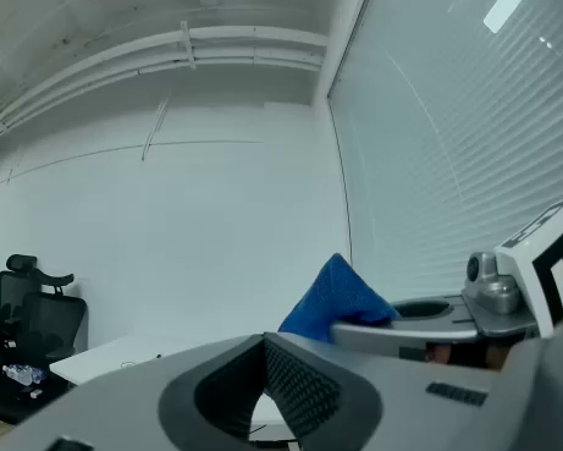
For point (410, 115) and point (235, 203), whose distance to the camera is larger?
Point (235, 203)

Need depth of point (119, 205) from the camera.
1001 mm

What's the depth of point (242, 110) in this frame?
1373 mm

What's the range from the camera to point (156, 124)?
1221 mm

Estimate the distance that separates point (156, 124) and point (235, 207).
1021 mm

